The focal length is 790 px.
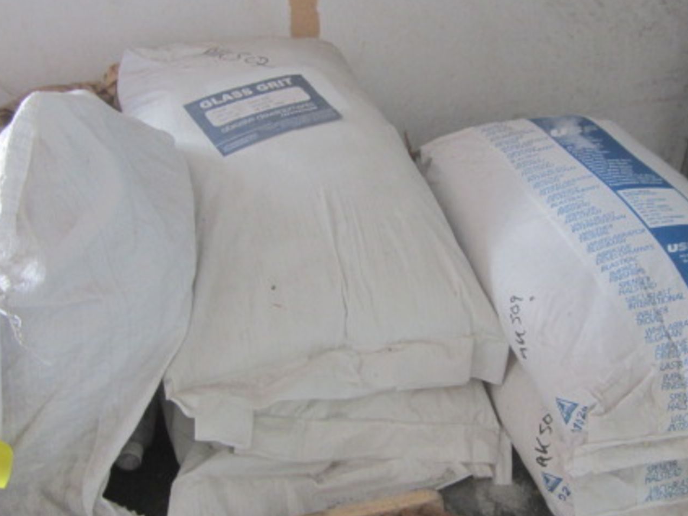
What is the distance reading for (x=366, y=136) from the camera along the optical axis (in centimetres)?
85

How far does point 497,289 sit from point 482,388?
0.11 m

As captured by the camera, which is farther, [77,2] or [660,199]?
[77,2]

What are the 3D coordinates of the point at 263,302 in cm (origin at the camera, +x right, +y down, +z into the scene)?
(-7, 4, 72)

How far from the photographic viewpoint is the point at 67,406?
2.12 ft

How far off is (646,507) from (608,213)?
280mm

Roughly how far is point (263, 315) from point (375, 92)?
1.91 feet

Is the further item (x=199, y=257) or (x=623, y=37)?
(x=623, y=37)

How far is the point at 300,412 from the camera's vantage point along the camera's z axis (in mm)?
735

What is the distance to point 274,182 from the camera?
2.57 feet

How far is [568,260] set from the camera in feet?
2.42

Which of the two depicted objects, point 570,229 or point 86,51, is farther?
point 86,51

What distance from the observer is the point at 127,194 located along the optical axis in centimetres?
66

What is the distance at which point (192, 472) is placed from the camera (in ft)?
2.34

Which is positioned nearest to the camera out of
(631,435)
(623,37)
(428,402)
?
(631,435)

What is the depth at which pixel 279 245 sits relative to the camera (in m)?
0.75

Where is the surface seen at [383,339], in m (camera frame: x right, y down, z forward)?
(0.04, 0.07, 0.72)

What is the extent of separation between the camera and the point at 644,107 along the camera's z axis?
1.30 meters

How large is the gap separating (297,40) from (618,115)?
591mm

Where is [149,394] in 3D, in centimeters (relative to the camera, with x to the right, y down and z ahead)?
(-16, 11, 68)

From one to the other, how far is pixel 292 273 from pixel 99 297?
18 cm

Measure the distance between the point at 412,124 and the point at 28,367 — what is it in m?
0.76

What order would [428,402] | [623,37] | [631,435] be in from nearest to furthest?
[631,435], [428,402], [623,37]
